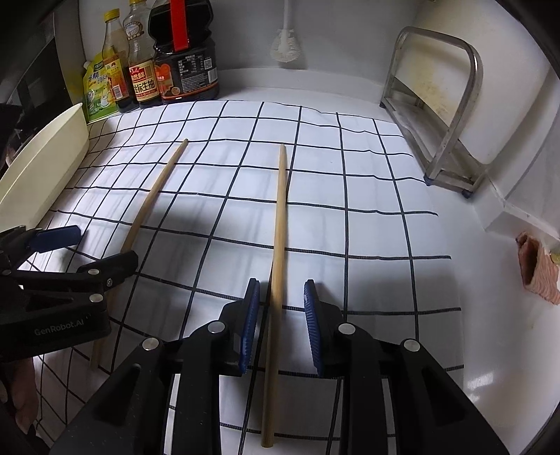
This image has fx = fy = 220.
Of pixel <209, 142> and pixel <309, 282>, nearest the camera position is pixel <309, 282>.
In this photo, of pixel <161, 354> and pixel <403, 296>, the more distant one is pixel <403, 296>.
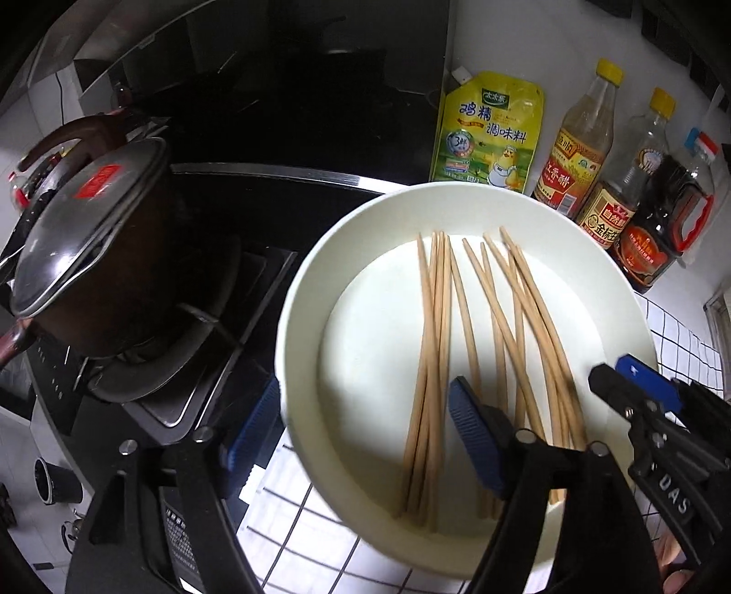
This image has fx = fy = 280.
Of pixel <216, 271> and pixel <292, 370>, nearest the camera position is pixel <292, 370>.
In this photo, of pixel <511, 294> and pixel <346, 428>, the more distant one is pixel <511, 294>.
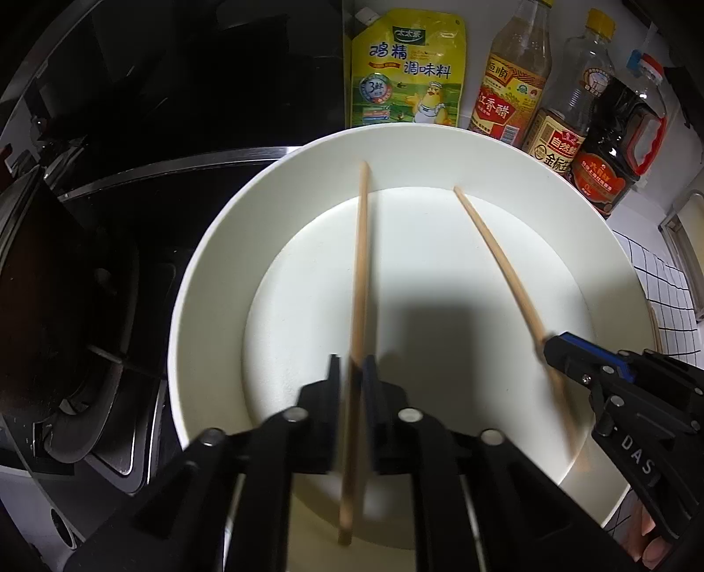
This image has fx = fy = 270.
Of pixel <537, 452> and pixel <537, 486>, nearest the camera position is pixel <537, 486>.
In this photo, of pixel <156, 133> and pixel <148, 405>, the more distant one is pixel <156, 133>.
